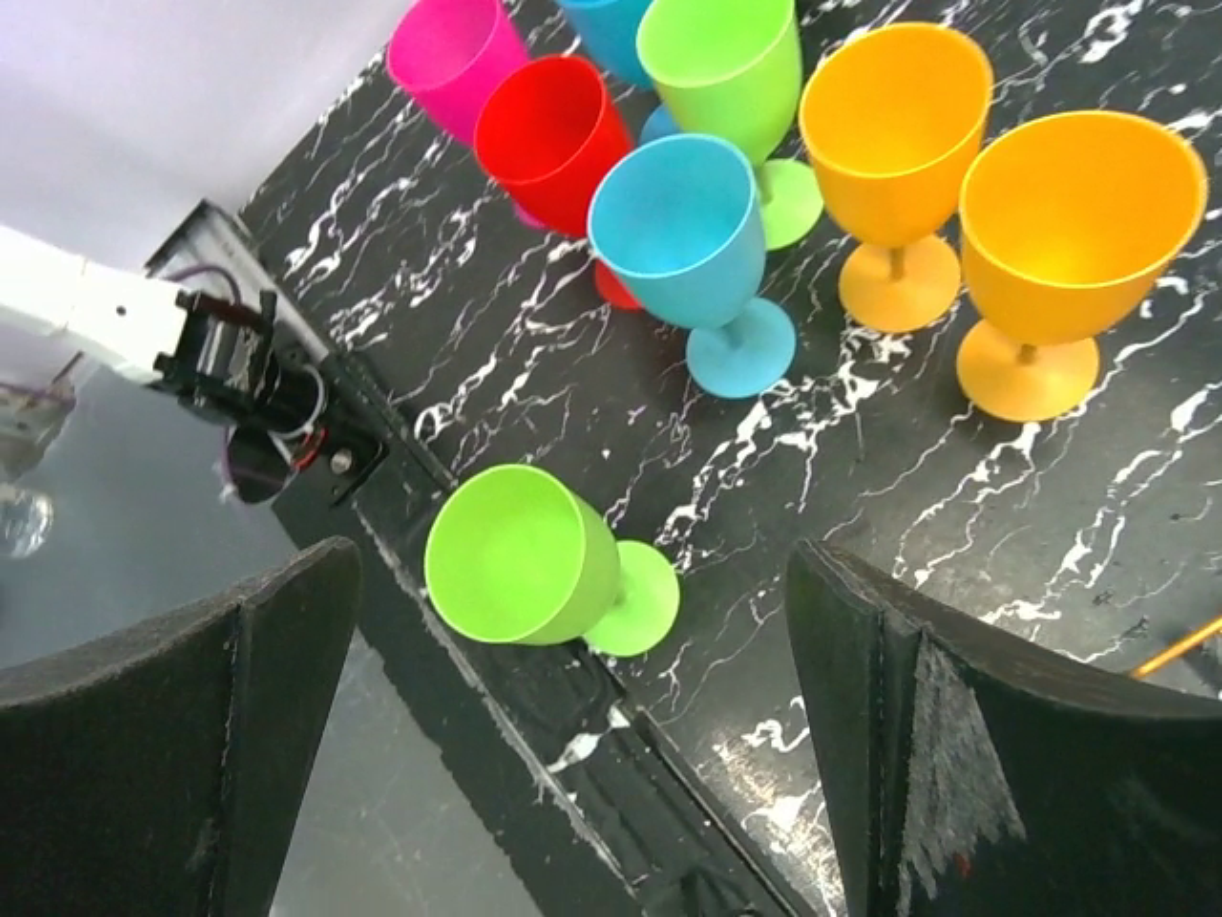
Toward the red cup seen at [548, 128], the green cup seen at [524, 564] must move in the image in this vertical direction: up.
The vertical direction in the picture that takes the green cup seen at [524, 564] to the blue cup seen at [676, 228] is up.
